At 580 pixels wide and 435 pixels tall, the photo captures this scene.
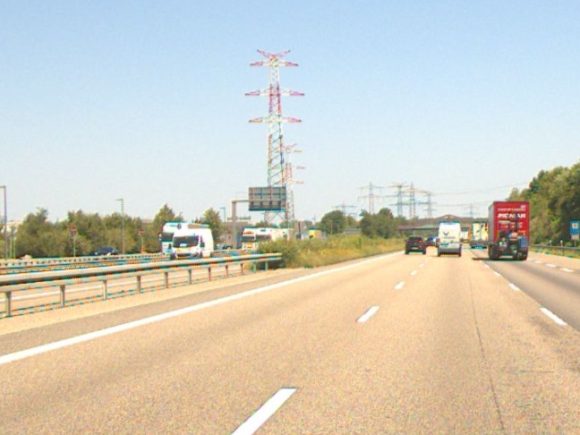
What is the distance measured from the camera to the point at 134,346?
21132 mm

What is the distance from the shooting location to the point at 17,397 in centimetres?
1452

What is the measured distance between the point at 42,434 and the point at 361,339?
11.3 m

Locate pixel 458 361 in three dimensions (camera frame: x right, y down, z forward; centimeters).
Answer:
(218, 178, 1866)

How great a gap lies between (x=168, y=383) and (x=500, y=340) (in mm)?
8021

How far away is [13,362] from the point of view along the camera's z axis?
18.7 m

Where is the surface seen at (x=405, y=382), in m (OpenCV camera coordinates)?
(1.27, 1.74, 15.96)

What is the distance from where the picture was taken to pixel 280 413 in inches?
517

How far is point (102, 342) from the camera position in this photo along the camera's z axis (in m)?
22.2

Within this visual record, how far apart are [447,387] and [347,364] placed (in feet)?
9.65

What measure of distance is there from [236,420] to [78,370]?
17.1 feet

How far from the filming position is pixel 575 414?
12.8 metres

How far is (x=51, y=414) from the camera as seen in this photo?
13.0 meters

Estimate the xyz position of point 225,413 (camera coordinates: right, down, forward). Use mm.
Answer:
(-572, 1677, 13162)

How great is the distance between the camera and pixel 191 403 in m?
13.9

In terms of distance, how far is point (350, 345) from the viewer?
70.7ft

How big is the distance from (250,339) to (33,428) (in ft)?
34.4
